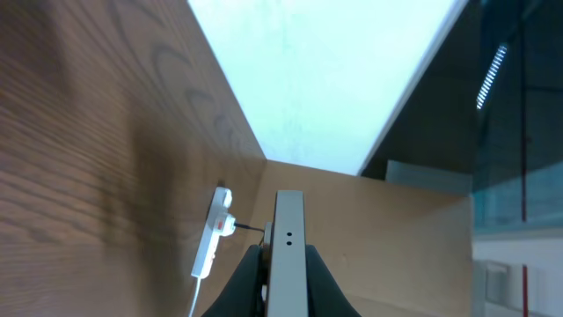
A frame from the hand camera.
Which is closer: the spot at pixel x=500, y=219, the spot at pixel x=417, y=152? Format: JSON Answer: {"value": "spot at pixel x=417, y=152"}
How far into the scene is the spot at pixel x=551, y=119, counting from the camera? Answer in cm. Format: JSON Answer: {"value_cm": 237.7}
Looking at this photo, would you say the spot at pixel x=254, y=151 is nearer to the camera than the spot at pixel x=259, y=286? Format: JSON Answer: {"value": false}
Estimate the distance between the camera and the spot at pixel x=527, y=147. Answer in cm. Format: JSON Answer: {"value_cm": 256.7}
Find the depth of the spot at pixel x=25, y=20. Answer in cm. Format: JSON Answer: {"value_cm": 21.7}
